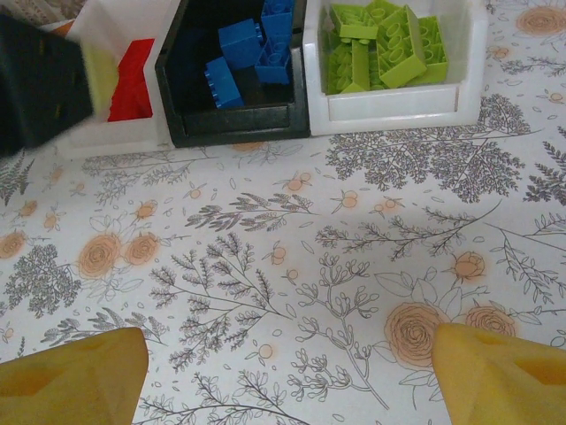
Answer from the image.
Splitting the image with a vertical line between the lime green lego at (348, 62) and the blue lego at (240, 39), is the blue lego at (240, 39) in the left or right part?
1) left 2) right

1)

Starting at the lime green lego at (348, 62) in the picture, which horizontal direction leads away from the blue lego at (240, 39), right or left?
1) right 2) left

1)

